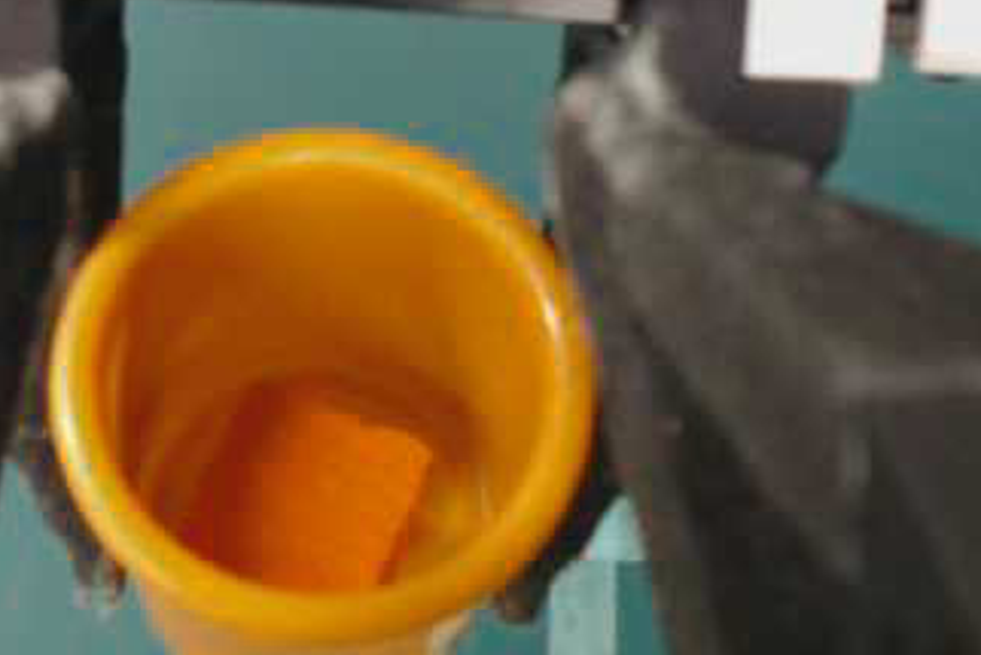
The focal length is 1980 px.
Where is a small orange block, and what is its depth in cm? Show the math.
Pixel: (309, 495)
Opposite edges: (221, 453), (400, 538)
Size in the image = sqrt((400 - 221)^2 + (538 - 453)^2) = 198 px
True size ≈ 1.7 cm
Depth = focal length * true size / size in the image = 1980 * 1.7 / 198 = 17.0 cm
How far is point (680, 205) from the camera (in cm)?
11.6
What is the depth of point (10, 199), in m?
0.134
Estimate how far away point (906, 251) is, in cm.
10.6
